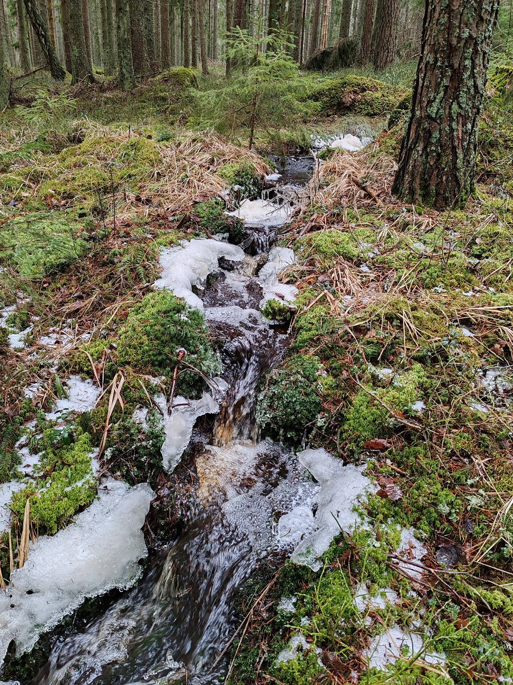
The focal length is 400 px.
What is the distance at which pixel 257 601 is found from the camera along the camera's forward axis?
2133 millimetres

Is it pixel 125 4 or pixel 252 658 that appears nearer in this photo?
pixel 252 658

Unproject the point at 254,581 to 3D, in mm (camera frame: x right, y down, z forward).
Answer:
(-11, 1397, 2350)

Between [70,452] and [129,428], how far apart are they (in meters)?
0.38

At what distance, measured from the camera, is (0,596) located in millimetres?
2014

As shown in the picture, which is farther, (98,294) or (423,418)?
(98,294)

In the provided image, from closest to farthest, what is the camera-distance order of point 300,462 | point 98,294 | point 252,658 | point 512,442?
point 252,658
point 512,442
point 300,462
point 98,294

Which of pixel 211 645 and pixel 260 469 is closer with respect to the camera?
pixel 211 645

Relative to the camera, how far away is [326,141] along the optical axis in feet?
26.5

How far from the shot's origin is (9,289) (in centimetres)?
254

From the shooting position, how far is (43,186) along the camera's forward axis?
211 inches

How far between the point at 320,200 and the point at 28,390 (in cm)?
396

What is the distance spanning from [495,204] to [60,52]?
116ft

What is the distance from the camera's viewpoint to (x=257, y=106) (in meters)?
6.49

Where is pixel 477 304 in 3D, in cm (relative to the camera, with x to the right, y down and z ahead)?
(173, -30, 315)

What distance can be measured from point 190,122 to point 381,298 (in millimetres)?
6853

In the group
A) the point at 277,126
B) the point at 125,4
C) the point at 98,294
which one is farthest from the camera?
the point at 125,4

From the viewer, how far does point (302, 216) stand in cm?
512

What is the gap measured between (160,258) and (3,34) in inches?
506

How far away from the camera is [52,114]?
734 centimetres

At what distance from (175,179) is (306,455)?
4.44m

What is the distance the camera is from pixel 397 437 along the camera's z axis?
251 centimetres

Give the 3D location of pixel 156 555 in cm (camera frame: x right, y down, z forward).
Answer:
(-64, 135, 256)
